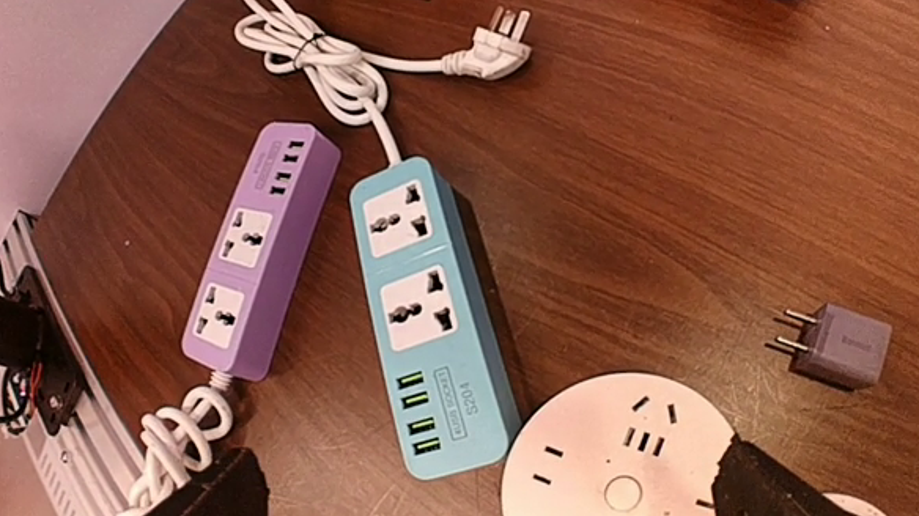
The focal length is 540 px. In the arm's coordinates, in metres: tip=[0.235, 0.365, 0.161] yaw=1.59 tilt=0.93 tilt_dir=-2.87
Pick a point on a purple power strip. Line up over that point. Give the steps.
Purple power strip: pixel (249, 279)
Spot straight below the gripper: (587, 467)
Error right in the image: about -0.181 m
Error up in the image: about 0.098 m
Image right, in the arm's axes = (cos(yaw), sin(yaw)) = (cos(1.59), sin(1.59)) = (-0.019, 1.000)
Image up, in the arm's axes = (-sin(yaw), cos(yaw)) = (-1.000, -0.019)
Move = error right * image right + error up * image up = -0.181 * (-0.019, 1.000) + 0.098 * (-1.000, -0.019) = (-0.095, -0.183) m
Goal = tip + move = (0.235, 0.365) + (-0.095, -0.183) = (0.140, 0.182) m
Distance to move = sqrt((-0.095)^2 + (-0.183)^2) = 0.206 m
Already lined up (within 0.02 m)? 0.206 >= 0.02, so no
